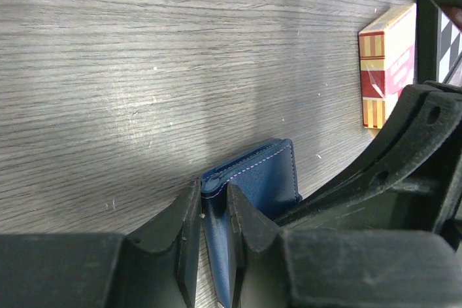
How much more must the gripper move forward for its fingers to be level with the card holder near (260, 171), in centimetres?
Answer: 1.6 cm
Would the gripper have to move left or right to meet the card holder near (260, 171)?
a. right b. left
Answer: a
